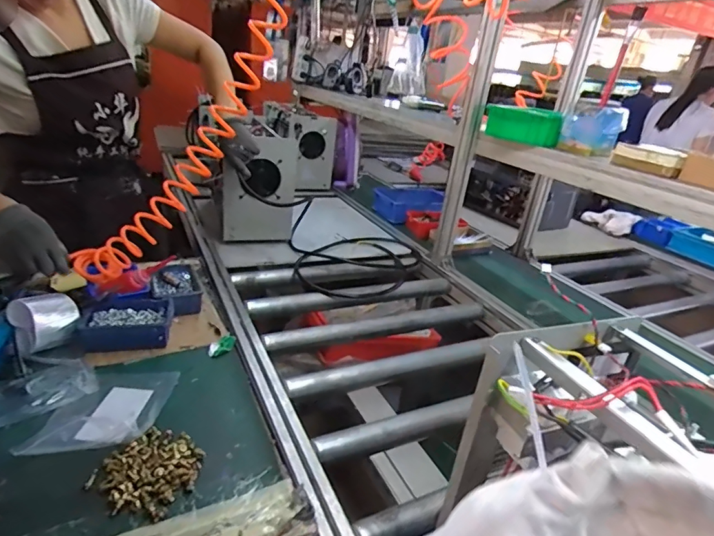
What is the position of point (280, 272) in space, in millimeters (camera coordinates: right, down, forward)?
(-212, 13, 1226)

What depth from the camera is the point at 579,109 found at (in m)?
0.988

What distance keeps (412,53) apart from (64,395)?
2.119 metres

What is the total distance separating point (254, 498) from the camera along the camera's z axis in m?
0.551

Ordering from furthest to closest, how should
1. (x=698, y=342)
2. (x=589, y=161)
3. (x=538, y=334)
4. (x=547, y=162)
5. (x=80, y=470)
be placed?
1. (x=698, y=342)
2. (x=547, y=162)
3. (x=589, y=161)
4. (x=80, y=470)
5. (x=538, y=334)

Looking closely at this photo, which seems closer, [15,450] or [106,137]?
[15,450]

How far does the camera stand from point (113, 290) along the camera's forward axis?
842 millimetres

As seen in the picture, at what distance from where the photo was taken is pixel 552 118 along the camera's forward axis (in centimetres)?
102.9

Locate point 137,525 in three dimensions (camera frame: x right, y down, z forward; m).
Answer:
(-0.249, 0.293, 0.503)

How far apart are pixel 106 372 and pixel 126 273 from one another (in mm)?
216

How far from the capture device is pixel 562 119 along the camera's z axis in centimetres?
102.5

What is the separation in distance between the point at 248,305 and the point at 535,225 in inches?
38.27

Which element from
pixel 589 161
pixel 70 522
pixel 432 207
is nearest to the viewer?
pixel 70 522

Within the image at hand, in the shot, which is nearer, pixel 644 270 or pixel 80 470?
pixel 80 470

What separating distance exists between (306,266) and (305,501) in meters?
0.782

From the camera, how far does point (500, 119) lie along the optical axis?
1095 millimetres

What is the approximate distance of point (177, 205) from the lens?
88.6 cm

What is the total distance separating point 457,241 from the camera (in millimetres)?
1436

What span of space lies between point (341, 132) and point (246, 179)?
3.071ft

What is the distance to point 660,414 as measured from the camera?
12.56 inches

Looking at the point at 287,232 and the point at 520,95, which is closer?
the point at 287,232

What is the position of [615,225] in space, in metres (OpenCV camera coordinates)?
(1.126, -0.184, 1.930)

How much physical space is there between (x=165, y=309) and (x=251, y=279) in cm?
35.5
